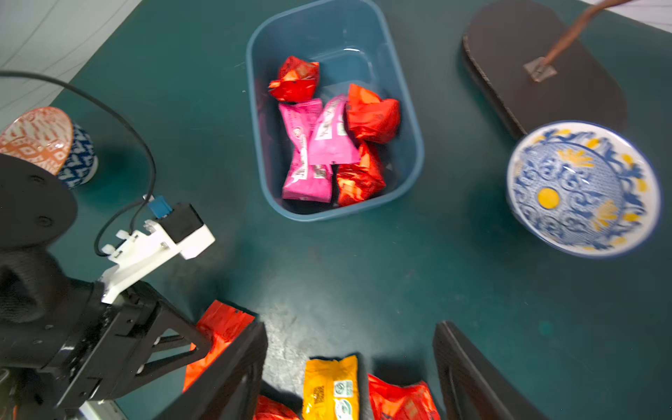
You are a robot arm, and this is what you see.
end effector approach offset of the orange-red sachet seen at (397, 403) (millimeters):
58
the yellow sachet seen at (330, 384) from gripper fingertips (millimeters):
171
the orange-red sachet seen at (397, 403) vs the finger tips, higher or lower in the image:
lower
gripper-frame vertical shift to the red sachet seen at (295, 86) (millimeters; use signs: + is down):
-83
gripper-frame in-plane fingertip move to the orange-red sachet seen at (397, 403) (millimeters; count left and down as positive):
[-51, +160]
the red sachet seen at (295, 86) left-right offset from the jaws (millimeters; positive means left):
+59
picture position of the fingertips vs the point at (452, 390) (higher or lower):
higher
